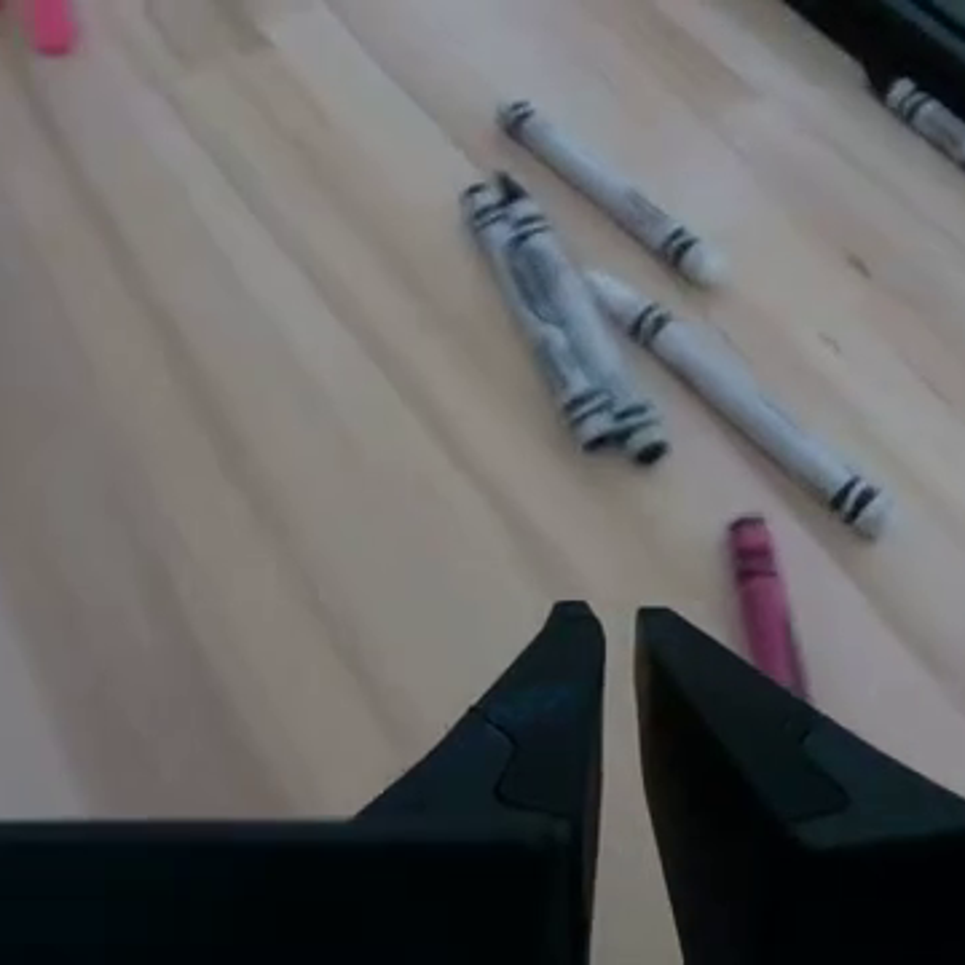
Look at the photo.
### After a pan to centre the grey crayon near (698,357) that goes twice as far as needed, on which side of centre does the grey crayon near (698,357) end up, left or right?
Left

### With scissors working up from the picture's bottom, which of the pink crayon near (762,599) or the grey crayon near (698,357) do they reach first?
The pink crayon

